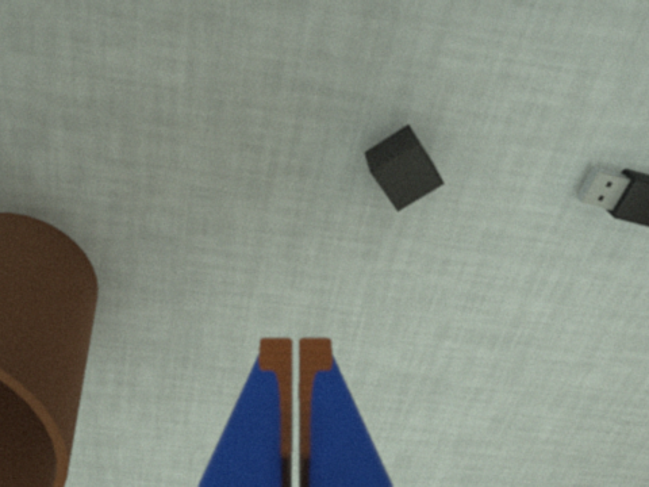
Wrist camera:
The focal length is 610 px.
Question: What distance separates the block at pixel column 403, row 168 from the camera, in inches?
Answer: approximately 7.5 inches

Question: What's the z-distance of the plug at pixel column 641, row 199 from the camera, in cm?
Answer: approximately 21.0 centimetres

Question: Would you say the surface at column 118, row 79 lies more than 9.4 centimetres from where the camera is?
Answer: yes

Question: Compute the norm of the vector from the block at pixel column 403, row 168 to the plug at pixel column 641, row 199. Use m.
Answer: approximately 0.085 metres

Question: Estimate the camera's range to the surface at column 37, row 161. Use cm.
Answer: approximately 20.0 centimetres

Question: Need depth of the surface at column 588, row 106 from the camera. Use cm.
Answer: approximately 20.2 centimetres

